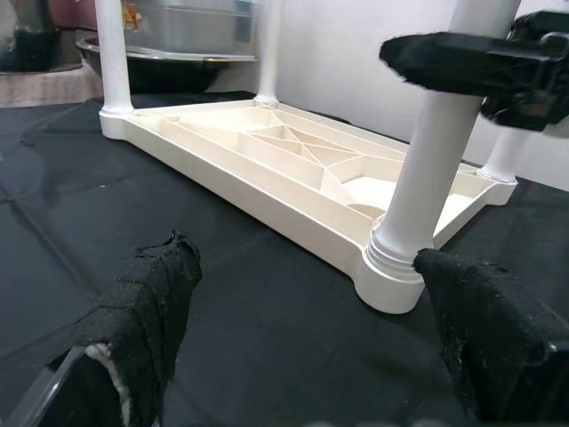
Prompt: Depth reading at the spot at [537, 315] (centimeters)? Just the number.
Response: 6.5

Prompt: Which one's nearer, the spot at [296, 185] or the spot at [489, 373]?
Response: spot at [489, 373]

Prompt: What's the range from the camera to the spot at [176, 326] (centimeters)? Just the number.
Response: 8.4

Prompt: The spot at [335, 165] — depth (centimeters)? Just the number.
Response: 42.6

Prompt: Give me the range from the camera to the spot at [363, 217]. Report lengths in centimeters. Just the number.
Response: 29.3

